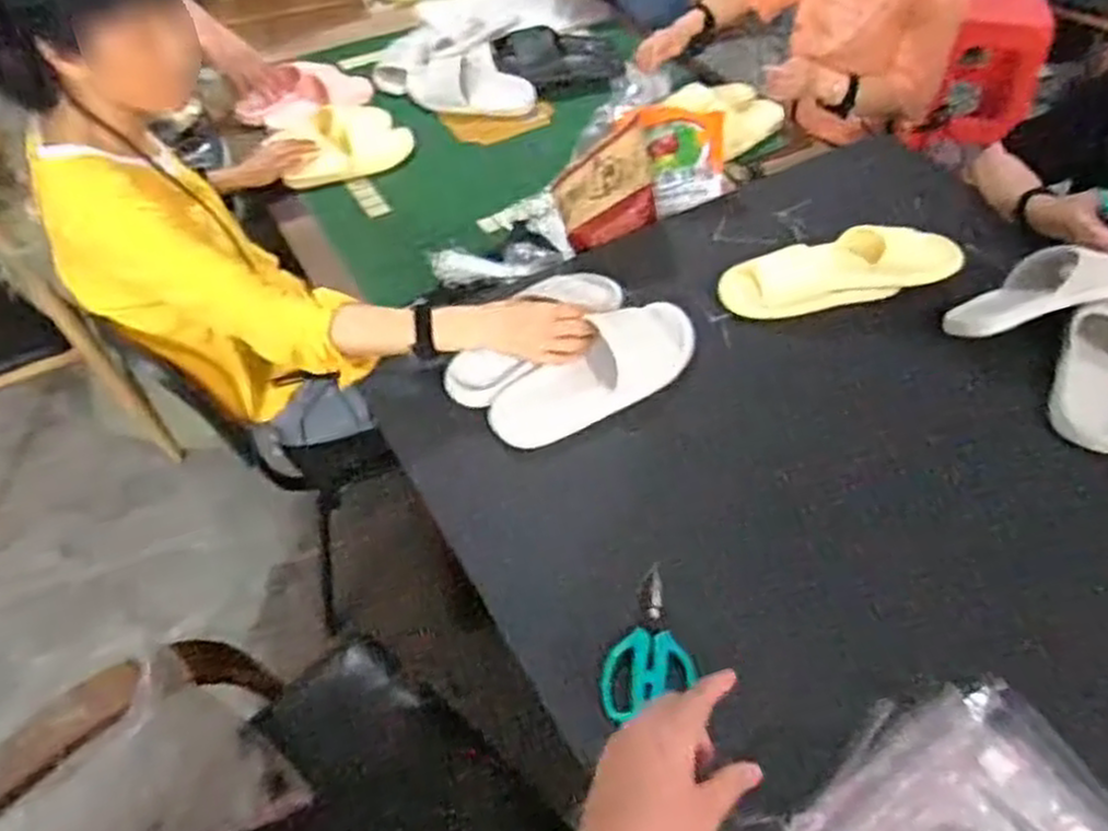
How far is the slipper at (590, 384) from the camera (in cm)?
97.2
